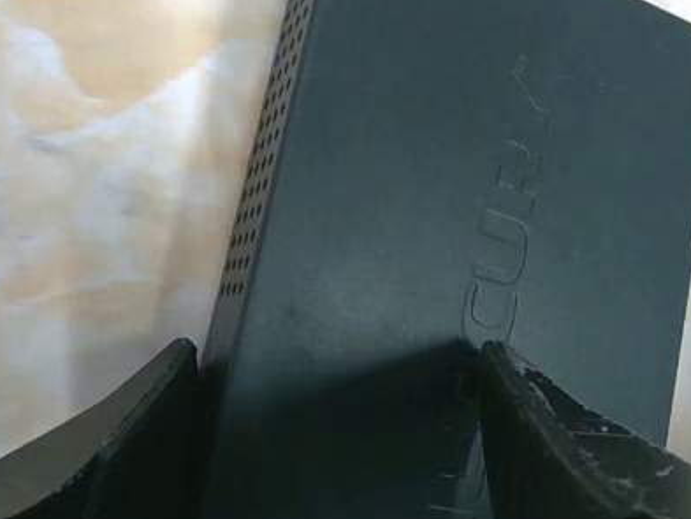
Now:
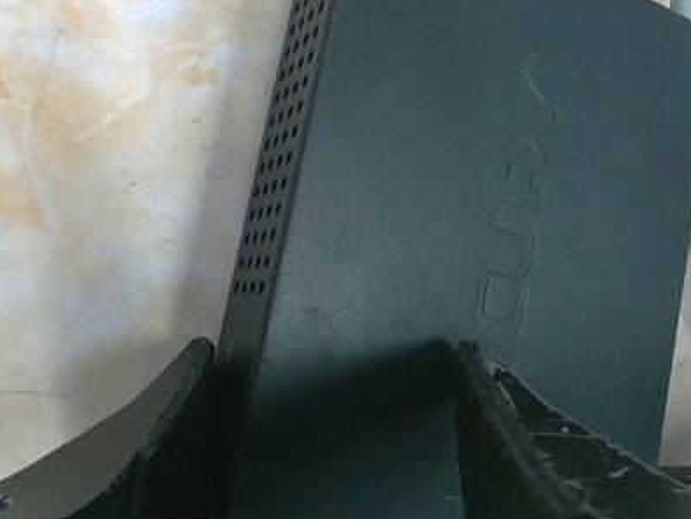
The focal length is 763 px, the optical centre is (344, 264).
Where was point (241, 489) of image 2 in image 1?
moved
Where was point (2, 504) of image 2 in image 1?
on the gripper
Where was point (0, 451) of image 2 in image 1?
hidden
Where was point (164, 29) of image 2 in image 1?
hidden
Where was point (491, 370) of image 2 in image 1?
on the gripper
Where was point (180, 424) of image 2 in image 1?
on the gripper
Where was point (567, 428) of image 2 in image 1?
on the gripper
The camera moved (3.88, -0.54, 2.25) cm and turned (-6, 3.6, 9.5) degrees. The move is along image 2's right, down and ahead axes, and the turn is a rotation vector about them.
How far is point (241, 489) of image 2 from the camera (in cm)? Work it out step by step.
Match in image 1: it moved, so can't triangulate
Estimated depth ≈ 13.1 cm
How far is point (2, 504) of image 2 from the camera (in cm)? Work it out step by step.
Match in image 1: it moves with the camera, so can't triangulate
Estimated depth ≈ 7.3 cm
